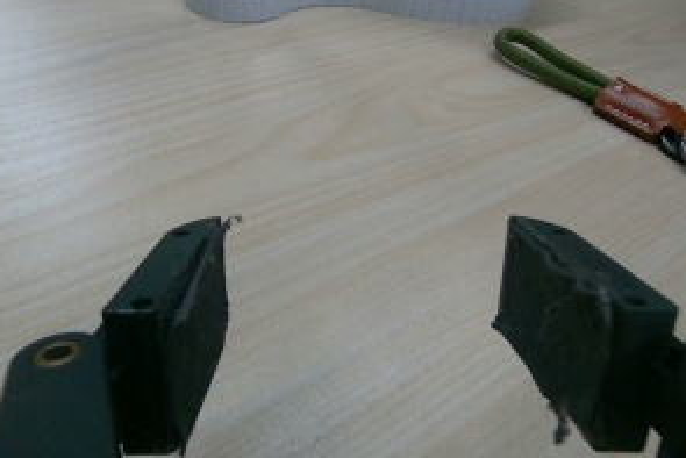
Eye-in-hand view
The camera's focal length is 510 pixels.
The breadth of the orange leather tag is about 2 cm.
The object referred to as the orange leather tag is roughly 4 cm long.
